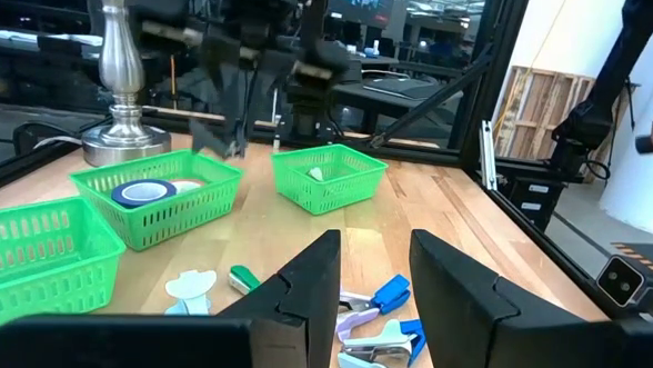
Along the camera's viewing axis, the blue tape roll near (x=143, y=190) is 16.2 in out.
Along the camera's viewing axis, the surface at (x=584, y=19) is 111.5 in out.
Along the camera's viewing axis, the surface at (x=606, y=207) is 116.6 in out.
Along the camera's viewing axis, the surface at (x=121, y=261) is 14.1 in out.
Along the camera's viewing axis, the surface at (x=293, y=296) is 2.6 in out.
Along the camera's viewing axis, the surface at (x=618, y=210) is 113.0 in out.
